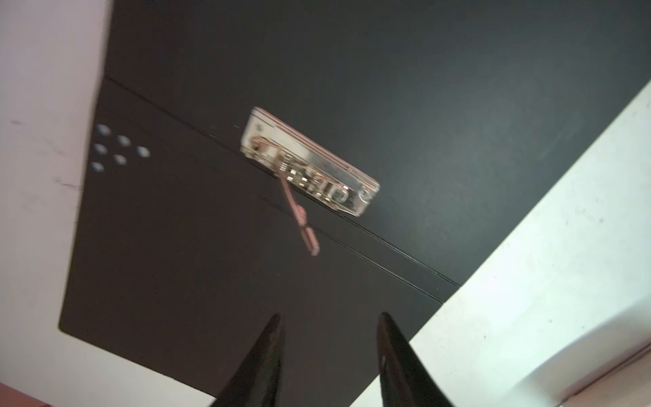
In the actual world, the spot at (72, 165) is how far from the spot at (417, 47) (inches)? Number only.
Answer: 10.4
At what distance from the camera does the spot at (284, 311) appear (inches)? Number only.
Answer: 8.3
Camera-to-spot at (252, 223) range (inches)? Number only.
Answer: 7.2
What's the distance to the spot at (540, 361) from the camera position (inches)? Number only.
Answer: 8.4
